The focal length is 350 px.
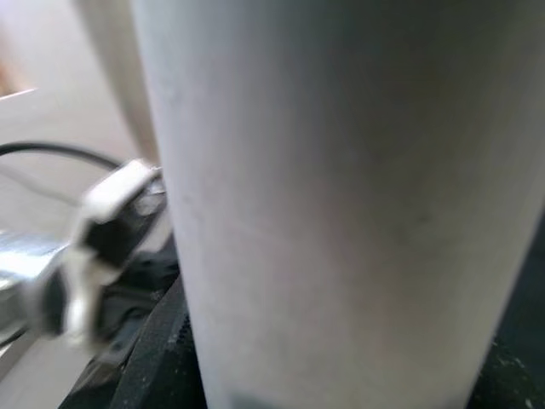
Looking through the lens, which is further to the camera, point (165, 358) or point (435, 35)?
point (165, 358)

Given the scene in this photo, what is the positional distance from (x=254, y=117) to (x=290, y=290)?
0.025 m

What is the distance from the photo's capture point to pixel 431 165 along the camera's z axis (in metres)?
0.041

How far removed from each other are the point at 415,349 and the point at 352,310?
0.014 m

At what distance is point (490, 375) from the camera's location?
0.208 feet

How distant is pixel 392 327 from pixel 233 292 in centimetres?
2.5

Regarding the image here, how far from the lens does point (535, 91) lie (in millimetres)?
40

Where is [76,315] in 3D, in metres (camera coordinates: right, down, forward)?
(-0.107, 0.063, 0.184)

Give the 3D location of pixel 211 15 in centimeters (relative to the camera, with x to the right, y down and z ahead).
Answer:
(-0.7, -2.0, 3.8)

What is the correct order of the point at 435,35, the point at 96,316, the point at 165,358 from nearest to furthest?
the point at 435,35
the point at 165,358
the point at 96,316

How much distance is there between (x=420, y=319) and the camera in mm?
50

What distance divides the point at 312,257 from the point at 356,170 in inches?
0.54

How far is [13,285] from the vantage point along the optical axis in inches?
7.45

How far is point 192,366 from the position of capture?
6.2cm

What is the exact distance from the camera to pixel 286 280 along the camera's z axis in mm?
50

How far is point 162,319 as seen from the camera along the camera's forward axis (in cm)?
6.8

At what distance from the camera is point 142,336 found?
0.215 feet

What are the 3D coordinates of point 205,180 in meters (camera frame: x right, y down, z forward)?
(-0.010, -0.003, 0.049)

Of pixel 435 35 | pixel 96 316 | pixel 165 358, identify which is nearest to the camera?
pixel 435 35

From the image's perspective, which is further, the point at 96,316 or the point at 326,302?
the point at 96,316

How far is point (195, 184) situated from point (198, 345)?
1.20 inches
